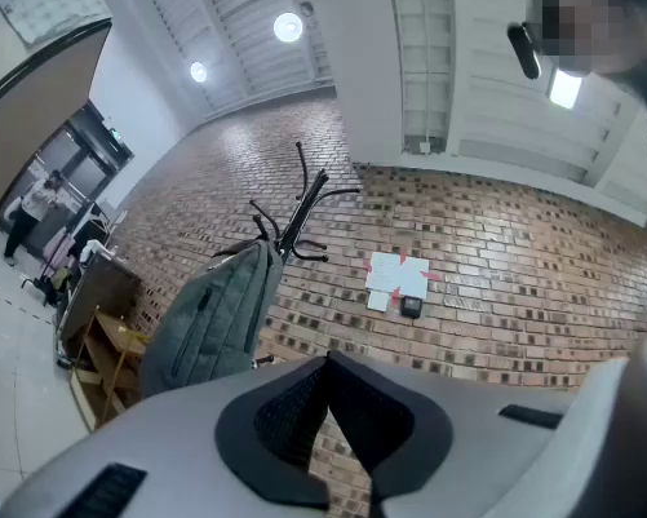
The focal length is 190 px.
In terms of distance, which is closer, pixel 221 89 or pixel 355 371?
pixel 355 371

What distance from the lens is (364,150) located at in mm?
1260

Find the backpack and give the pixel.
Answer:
(211,313)

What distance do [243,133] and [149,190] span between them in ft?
6.548

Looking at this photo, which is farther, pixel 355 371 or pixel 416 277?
pixel 416 277

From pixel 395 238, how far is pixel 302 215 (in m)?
0.576

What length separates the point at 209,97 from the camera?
11.836ft

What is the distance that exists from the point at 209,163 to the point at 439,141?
2642mm

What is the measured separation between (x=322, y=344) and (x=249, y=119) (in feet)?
12.277

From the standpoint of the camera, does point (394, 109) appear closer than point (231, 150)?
Yes

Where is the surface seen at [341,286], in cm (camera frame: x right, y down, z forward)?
(8.5, 12.7, 90.5)

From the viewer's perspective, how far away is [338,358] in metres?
0.096

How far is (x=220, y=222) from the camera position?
4.728ft

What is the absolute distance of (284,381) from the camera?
0.079m

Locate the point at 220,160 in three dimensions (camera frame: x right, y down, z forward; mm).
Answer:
(-1318, -1255, 2170)

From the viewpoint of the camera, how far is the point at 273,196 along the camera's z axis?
1.415 meters

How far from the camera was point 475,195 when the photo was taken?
0.965 m

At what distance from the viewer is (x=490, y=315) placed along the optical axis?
0.652 metres
